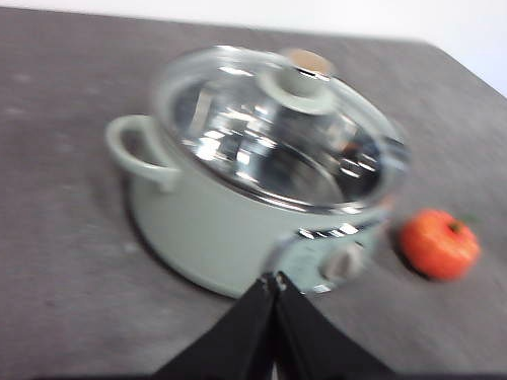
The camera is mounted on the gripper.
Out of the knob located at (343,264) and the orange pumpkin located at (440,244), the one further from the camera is the orange pumpkin.
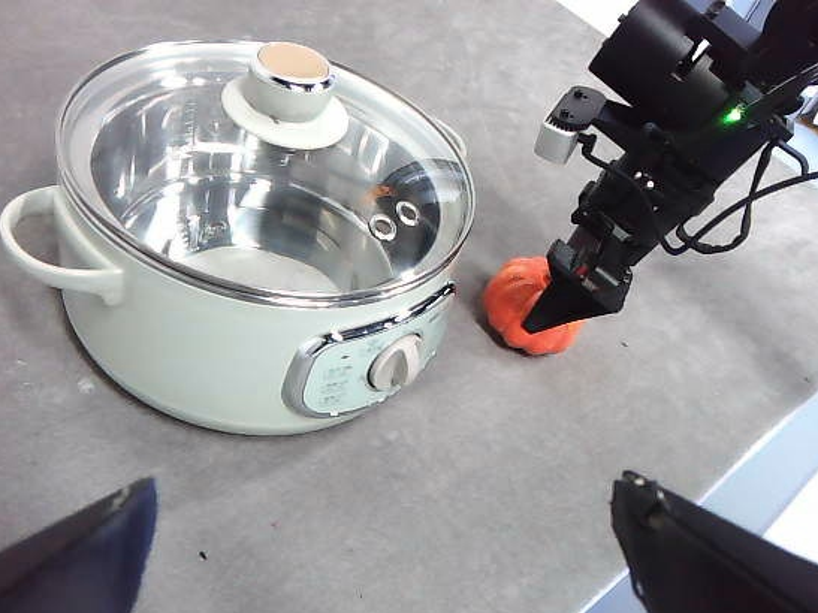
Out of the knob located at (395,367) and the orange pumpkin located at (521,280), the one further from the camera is the orange pumpkin.
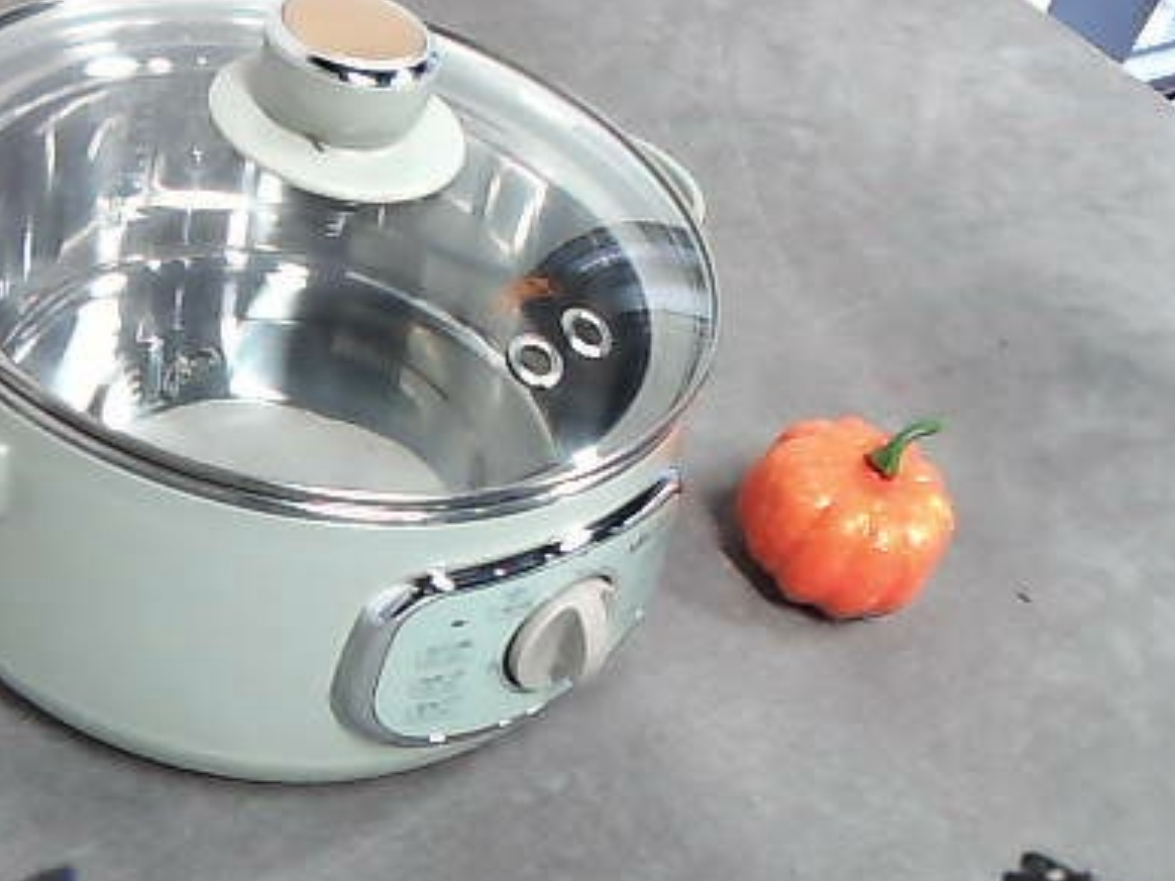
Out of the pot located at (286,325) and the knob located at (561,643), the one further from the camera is the pot.
